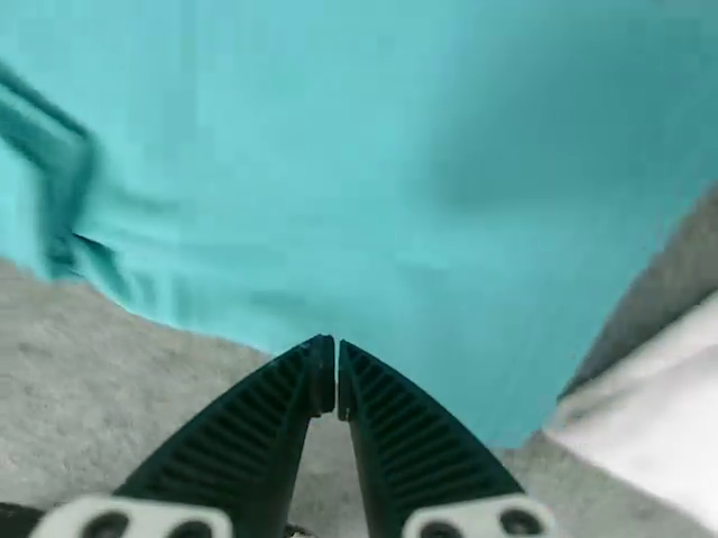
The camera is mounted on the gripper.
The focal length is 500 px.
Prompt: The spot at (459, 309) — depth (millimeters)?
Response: 185 mm.

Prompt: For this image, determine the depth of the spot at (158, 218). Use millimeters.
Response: 172 mm.

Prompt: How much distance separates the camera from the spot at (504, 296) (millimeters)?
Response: 181 mm.

